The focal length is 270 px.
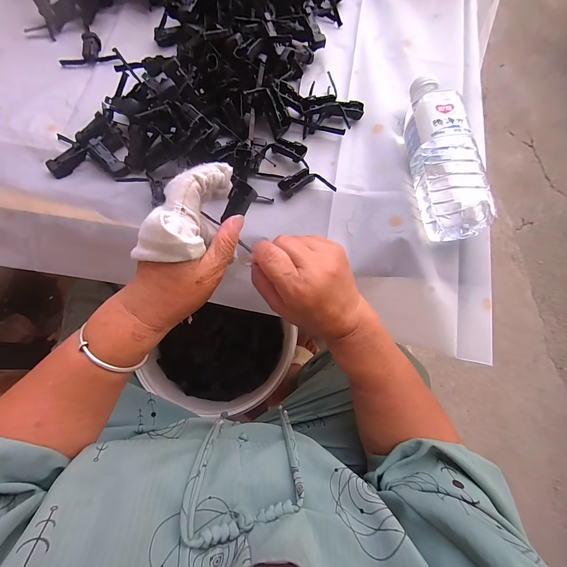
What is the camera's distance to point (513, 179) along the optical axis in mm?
987

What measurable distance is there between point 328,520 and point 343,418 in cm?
17.3

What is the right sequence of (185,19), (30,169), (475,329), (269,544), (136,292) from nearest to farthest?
1. (269,544)
2. (136,292)
3. (475,329)
4. (30,169)
5. (185,19)

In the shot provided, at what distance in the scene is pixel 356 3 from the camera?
42.3cm

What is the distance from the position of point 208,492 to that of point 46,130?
454 mm

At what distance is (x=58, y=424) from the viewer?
21.4 centimetres

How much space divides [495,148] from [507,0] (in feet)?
2.58

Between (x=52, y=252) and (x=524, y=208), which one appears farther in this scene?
(x=524, y=208)

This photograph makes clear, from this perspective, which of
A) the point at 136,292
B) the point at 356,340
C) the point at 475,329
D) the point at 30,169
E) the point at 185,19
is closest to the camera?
the point at 136,292

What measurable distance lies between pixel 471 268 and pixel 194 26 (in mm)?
471

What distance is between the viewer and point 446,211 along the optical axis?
0.32 meters

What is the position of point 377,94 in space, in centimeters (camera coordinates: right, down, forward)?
(13.0, -26.1, 37.5)

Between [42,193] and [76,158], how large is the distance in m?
0.06

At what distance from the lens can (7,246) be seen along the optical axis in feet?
1.11

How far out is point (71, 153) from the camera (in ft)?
1.09

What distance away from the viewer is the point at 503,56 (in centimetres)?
114.0

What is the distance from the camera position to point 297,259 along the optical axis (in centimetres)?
21.7

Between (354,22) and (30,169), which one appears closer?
(30,169)

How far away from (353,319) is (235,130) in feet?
0.93

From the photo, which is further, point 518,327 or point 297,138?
point 518,327

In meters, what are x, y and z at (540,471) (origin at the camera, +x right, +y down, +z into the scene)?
(0.701, 0.513, 0.741)

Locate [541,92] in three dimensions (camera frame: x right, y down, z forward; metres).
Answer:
(1.050, -0.778, 1.106)

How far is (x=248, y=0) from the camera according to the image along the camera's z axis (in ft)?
1.14
